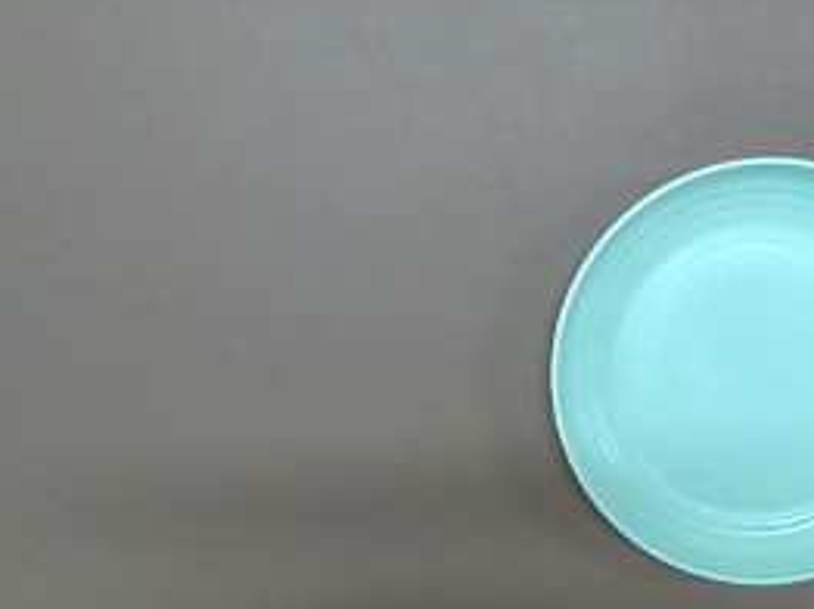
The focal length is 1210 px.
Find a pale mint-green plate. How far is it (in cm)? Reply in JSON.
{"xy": [765, 358], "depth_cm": 57.0}
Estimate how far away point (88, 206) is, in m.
0.569
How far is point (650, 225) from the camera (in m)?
0.552
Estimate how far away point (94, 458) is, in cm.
58.1
